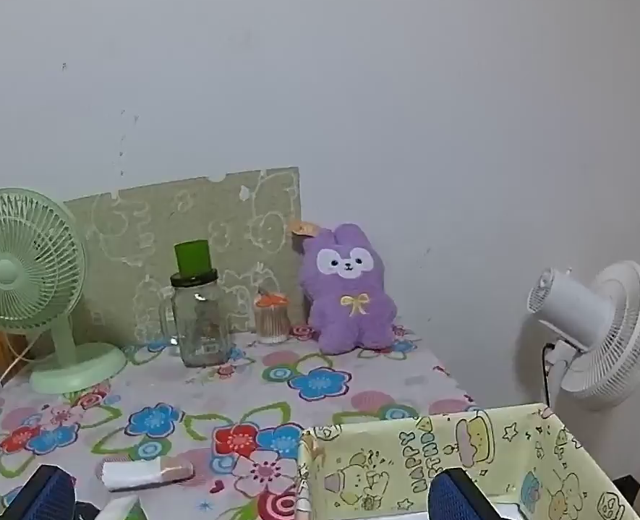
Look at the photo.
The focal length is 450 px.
Input: Give an estimate of the distance between the yellow box at (581, 479) and the spot at (90, 281). Reply in plain English.
Output: Between the yellow box at (581, 479) and the spot at (90, 281), the distance is 31.2 in.
Input: Give an estimate of the distance between the spot at (26, 375) and the spot at (141, 224). Reply in plain English.
Output: Between the spot at (26, 375) and the spot at (141, 224), the distance is 13.6 in.
Input: Give an estimate of the distance between the spot at (154, 173) and the spot at (257, 111). Reply in plain English.
Output: Between the spot at (154, 173) and the spot at (257, 111), the distance is 8.2 in.
Input: Give an estimate of the distance between the spot at (240, 100) and the spot at (39, 150). Reply in plain English.
Output: Between the spot at (240, 100) and the spot at (39, 150), the distance is 14.8 in.
Input: Which is closer: the yellow box at (581, 479), the spot at (90, 281)? Reply in plain English.
Output: Between the yellow box at (581, 479) and the spot at (90, 281), the one closer to the camera is the yellow box at (581, 479).
Input: Depth of the spot at (154, 173) from the viewer? Reply in plain English.
Output: The spot at (154, 173) appears at a camera distance of 28.8 in.
Input: Give me the depth of the spot at (39, 150). Reply in plain English.
Output: In this image, the depth of the spot at (39, 150) is roughly 26.9 in.
Input: i need the depth for the spot at (141, 224)
Reply in plain English.
Output: The camera sees the spot at (141, 224) at a depth of 29.3 in.
